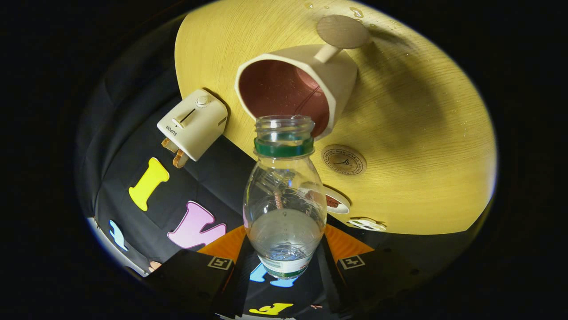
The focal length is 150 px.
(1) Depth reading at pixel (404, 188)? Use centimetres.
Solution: 23.1
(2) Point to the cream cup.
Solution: (301, 84)
